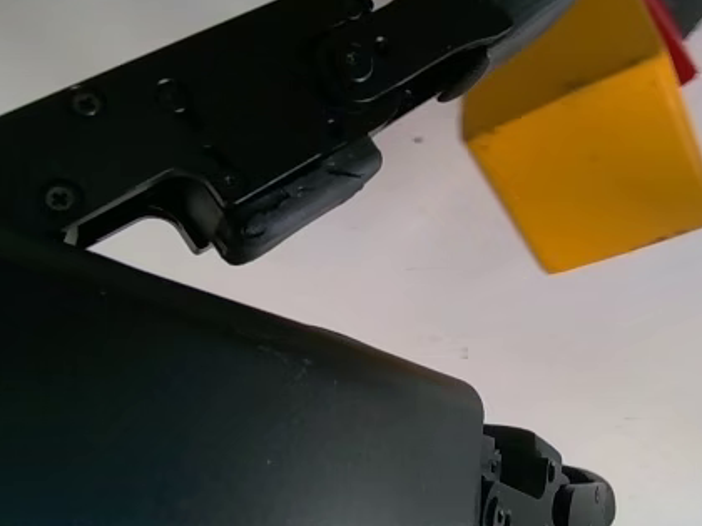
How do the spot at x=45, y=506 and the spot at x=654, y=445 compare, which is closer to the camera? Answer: The spot at x=45, y=506.
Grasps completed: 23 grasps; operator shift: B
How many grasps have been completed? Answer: 23 grasps have been completed.
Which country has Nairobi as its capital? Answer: Nairobi is the capital of Kenya.
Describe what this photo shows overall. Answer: A close view from a gripper's camera shows black mechanical parts with screws along the left and bottom. A yellow-orange block is at the upper right, with a bit of something red beside it at the edge. Behind them is a plain, pale surface.
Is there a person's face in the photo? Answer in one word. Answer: No
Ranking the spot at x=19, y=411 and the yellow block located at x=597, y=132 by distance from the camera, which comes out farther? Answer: The yellow block located at x=597, y=132, by depth.
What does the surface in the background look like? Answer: It is a plain, whitish surface with a few faint marks.
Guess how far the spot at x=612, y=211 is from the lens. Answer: About 147 mm from the camera.
